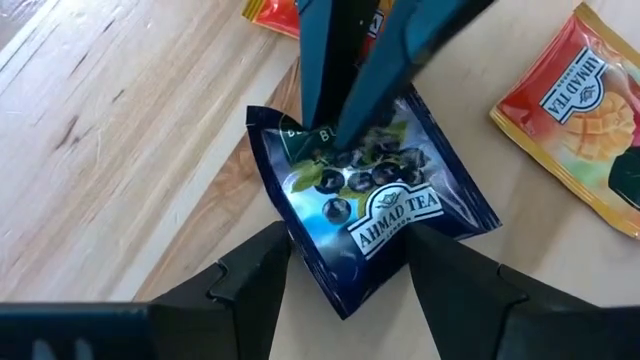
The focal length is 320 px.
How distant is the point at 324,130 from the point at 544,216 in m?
0.087

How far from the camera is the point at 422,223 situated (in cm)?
10.9

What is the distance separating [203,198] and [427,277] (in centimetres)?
7.5

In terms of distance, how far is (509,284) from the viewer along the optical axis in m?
0.066

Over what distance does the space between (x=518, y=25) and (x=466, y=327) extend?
123 mm

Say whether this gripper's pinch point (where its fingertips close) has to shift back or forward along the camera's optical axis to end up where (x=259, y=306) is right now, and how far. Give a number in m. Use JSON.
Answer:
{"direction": "back", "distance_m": 0.038}

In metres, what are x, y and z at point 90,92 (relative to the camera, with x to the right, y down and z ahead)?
(-0.081, -0.032, 0.112)

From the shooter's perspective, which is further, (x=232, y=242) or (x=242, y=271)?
(x=232, y=242)

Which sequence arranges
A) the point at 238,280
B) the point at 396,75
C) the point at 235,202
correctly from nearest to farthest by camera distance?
the point at 238,280
the point at 396,75
the point at 235,202

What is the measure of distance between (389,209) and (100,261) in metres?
0.096

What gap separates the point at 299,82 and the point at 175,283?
0.081 meters

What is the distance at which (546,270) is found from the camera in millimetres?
116

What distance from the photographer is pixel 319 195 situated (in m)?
0.109

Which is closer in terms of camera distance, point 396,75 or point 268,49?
point 396,75

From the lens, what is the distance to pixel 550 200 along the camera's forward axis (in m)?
0.120

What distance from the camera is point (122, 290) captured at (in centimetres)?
10.3

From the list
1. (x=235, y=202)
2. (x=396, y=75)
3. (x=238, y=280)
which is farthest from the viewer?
(x=235, y=202)

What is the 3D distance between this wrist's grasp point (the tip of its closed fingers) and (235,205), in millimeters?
41

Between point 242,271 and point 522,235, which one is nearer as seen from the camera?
point 242,271

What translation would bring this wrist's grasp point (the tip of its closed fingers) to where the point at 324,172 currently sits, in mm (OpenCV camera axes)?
(-9, -23, 1)

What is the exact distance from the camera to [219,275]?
0.219ft

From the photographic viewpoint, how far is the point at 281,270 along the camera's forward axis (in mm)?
94

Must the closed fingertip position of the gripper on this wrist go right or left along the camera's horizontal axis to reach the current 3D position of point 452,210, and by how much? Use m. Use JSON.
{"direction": "right", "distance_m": 0.034}

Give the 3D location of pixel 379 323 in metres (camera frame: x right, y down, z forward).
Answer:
(0.019, 0.047, 0.108)

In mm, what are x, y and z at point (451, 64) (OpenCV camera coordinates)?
(50, -46, 125)

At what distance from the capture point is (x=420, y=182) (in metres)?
0.111

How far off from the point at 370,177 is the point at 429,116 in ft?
0.105
